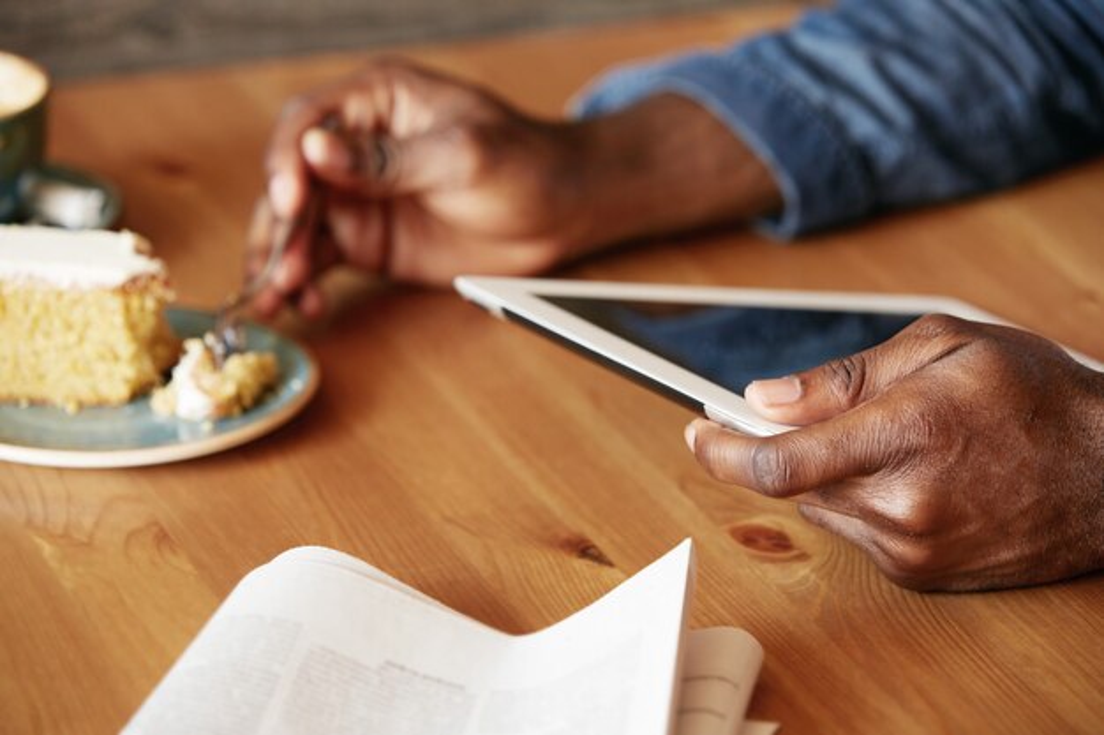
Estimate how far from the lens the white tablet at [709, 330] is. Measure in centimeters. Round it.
78cm
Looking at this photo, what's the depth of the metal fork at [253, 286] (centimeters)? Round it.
85cm
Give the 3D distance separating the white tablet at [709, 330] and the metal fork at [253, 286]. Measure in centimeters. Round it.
18cm
